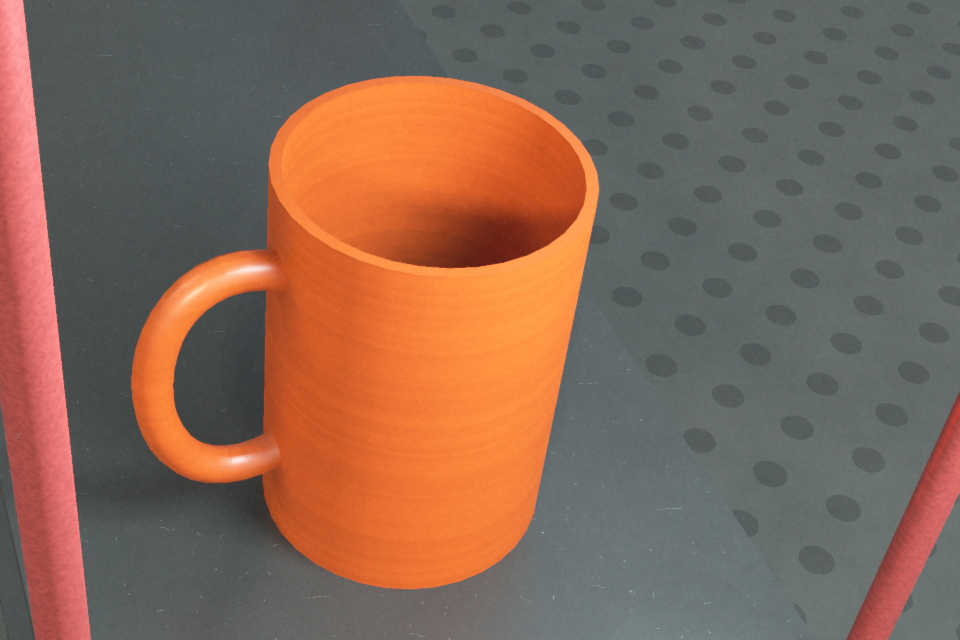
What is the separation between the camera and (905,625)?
0.789 meters

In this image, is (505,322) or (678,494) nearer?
(505,322)

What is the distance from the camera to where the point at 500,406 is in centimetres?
37.1

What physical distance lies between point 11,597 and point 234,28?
302 mm

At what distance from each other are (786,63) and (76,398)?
0.853m

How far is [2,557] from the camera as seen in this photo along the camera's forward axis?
2.423 feet

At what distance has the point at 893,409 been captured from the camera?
909 millimetres

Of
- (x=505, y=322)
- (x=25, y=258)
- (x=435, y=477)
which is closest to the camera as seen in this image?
(x=25, y=258)

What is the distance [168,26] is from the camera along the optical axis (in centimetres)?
60.1

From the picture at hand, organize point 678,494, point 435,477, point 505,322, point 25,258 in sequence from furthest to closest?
1. point 678,494
2. point 435,477
3. point 505,322
4. point 25,258

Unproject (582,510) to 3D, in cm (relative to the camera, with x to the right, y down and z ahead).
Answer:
(3.0, 5.5, 43.8)

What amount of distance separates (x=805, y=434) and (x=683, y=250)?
171 mm

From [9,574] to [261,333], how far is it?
12.69 inches

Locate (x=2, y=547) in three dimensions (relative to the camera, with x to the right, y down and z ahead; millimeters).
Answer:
(-235, 112, 743)

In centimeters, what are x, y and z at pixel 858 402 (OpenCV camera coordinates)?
(22.8, 5.0, 91.0)

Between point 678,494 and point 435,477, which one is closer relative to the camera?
point 435,477

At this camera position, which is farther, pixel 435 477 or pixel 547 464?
pixel 547 464

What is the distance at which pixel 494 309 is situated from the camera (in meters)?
0.345

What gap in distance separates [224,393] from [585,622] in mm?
130

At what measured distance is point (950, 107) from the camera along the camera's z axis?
1167 mm

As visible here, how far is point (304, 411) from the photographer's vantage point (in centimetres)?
37.9

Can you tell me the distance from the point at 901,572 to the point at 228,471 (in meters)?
0.172

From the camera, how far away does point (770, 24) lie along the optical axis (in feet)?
4.036
